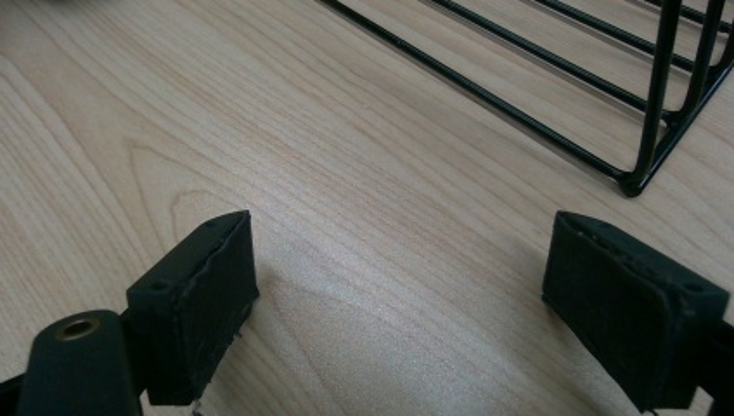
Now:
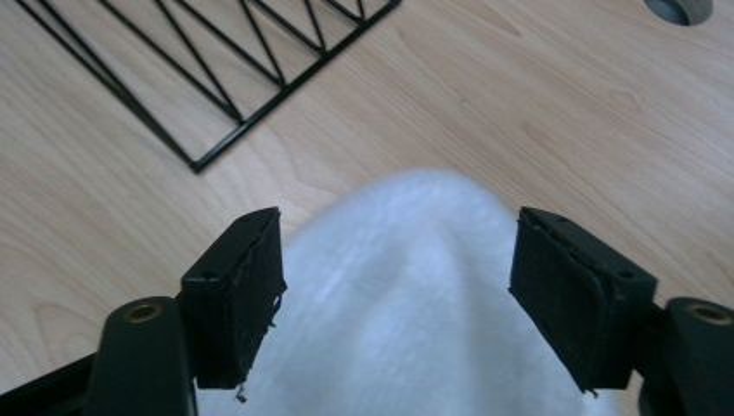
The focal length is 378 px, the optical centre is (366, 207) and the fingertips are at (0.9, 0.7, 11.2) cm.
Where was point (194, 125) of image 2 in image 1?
[591, 128]
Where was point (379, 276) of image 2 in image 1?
out of view
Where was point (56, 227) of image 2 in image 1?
[430, 281]
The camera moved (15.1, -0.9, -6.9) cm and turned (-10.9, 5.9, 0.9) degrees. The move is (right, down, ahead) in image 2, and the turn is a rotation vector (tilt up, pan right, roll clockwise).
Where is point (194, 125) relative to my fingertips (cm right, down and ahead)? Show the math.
In image 1: (591, 128)
Lens distortion: small
Without the rotation = (591, 128) rotated by (10.9, -5.9, -0.9) degrees = (551, 52)
Disparity in x = 551 − 194 = 357 px
Pixels from centre = 551 − 366 = 185 px
Depth = (focal length × move right − pixels from centre × move ahead) / disparity = (378 × 15.1 − 185 × (-6.9)) / 357 = (5707.8 − (-1276.5)) / 357 = 6984.3 / 357 = 19.6 cm
Right of the camera = (x − centre x) × depth / focal length = (194 − 366) × 19.6 / 378 = -8.9 cm
Down from the camera = (y − centre y) × depth / focal length = (125 − 207) × 19.6 / 378 = -4.3 cm
From the fingertips = (right, down, depth) − fingertips = (-8.9, -4.3, 19.6) − (0.9, 0.7, 11.2) = (-9.8, -5.0, 8.4) cm
Between the fingers? no
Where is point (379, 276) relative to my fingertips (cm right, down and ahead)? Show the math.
In image 1: out of view, so can't triangulate
Estimated depth ≈ 17.7 cm
Right of the camera = (x − centre x) × depth / focal length = (379 − 366) × 17.7 / 378 = 0.6 cm
Down from the camera = (y − centre y) × depth / focal length = (276 − 207) × 17.7 / 378 = 3.2 cm
From the fingertips = (right, down, depth) − fingertips = (0.6, 3.2, 17.7) − (0.9, 0.7, 11.2) = (-0.3, 2.5, 6.5) cm
Between the fingers? no
